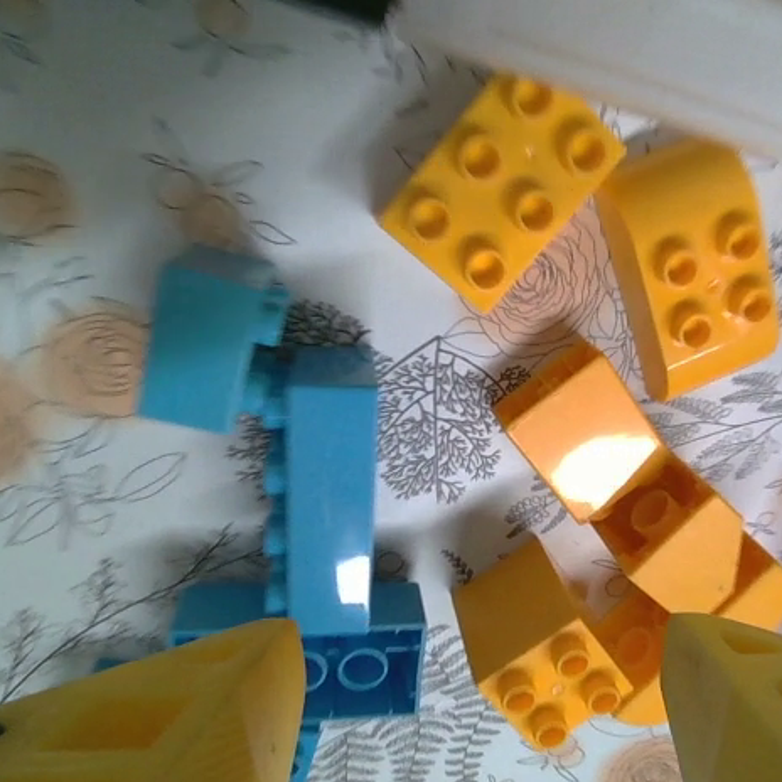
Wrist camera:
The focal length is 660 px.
If a vertical line through the gripper splits the frame and I delete the piece holding the blue lego near 219,302, is it the right or left piece that gets deleted?
=> Left.
To keep clear of the blue lego near 219,302, should the operator jog the gripper to the right or left, as seen in the camera image?
=> Right.
